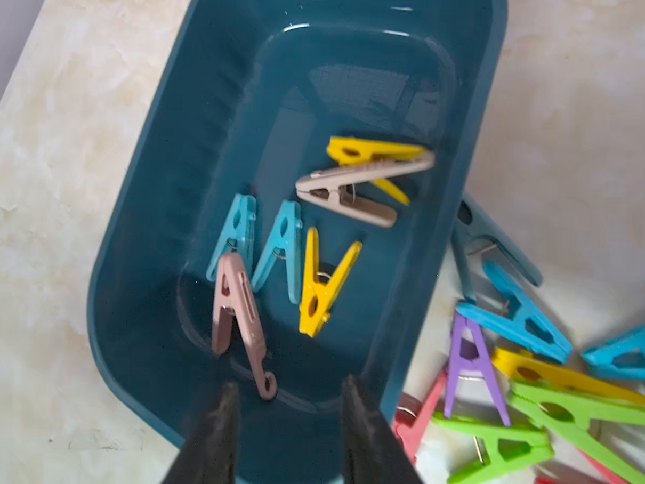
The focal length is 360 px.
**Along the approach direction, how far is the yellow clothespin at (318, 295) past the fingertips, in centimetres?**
Roughly 9.4 centimetres ahead of the tips.

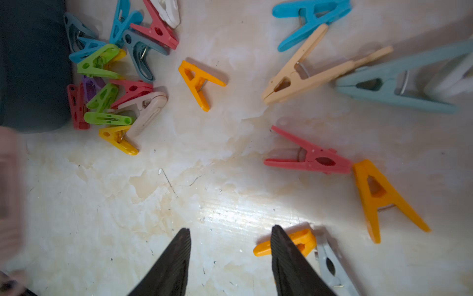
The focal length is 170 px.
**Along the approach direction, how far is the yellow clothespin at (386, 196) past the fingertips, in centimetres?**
Roughly 1.9 centimetres ahead of the tips.

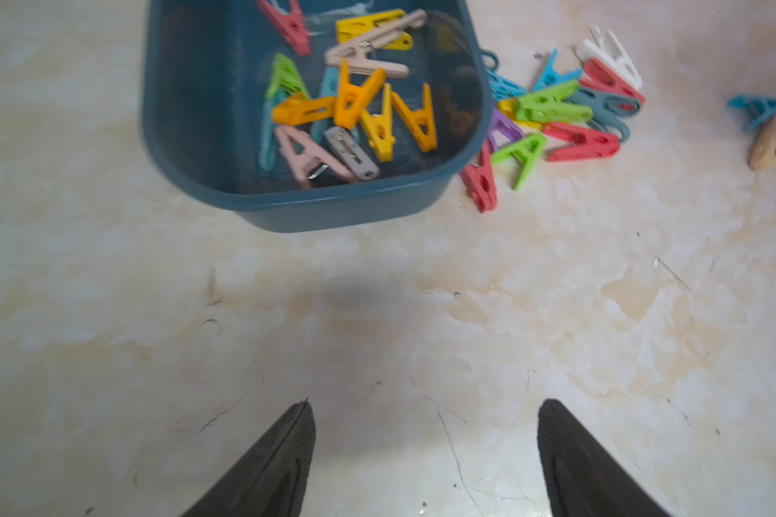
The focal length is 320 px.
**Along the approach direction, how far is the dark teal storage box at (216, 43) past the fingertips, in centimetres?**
Roughly 18.0 centimetres ahead of the tips.

